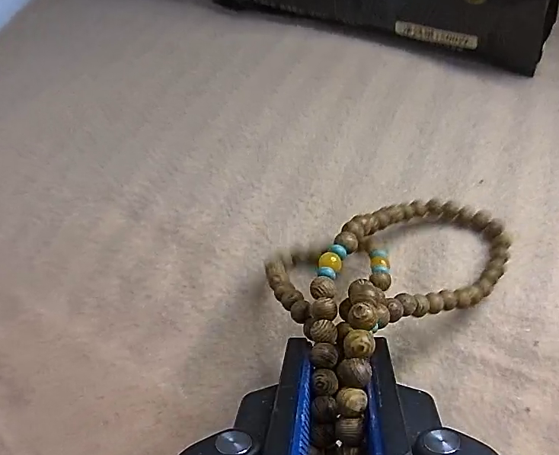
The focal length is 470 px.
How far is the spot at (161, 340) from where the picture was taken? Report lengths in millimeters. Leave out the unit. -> 171
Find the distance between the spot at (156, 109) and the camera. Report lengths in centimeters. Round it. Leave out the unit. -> 25
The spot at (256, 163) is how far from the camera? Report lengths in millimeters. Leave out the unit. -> 212
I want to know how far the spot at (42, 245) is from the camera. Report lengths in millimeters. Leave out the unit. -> 211
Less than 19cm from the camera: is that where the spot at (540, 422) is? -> Yes
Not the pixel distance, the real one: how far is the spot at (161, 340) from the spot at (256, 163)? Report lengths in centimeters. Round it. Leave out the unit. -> 9
